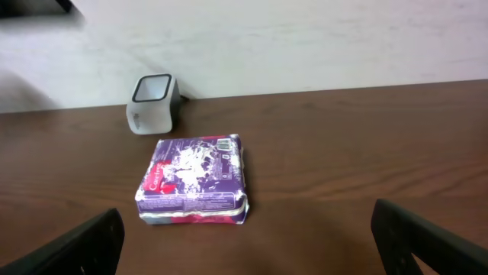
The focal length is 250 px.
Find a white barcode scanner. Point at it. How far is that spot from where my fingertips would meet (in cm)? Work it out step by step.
Where the fingertips would meet: pixel (241, 227), depth ≈ 9.5 cm
White barcode scanner: pixel (153, 106), depth ≈ 47.0 cm
Forward = object depth - fingertip depth = 47.0 - 9.5 = 37.5 cm
Right of the fingertips ≈ -16.7 cm
Down from the fingertips ≈ -9.2 cm
Distance = sqrt(forward^2 + right^2 + down^2) = sqrt(37.5^2 + (-16.7)^2 + (-9.2)^2) = 42.1 cm
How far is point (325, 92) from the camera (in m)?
0.59
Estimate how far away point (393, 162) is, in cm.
35.8
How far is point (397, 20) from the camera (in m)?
0.50
